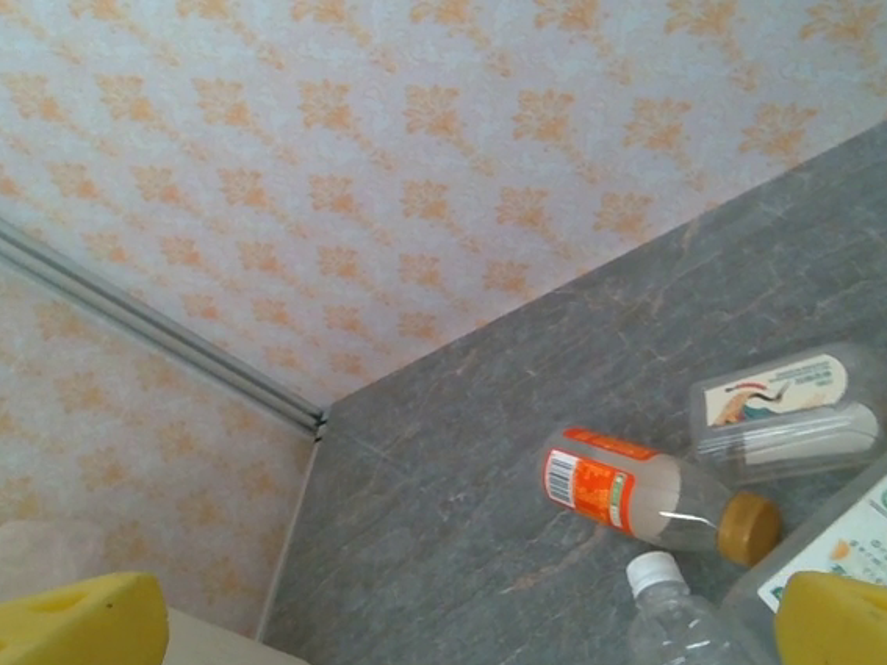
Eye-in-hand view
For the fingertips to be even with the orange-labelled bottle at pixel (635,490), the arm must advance 24 centimetres.
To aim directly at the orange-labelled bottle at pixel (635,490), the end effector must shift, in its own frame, down.
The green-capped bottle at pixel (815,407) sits 30 centimetres from the gripper's fingertips.
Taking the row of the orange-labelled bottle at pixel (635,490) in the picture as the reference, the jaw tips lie below it.
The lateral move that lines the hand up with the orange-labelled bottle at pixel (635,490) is 10 centimetres right.
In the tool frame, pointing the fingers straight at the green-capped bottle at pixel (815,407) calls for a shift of 18 centimetres right and 9 centimetres down.
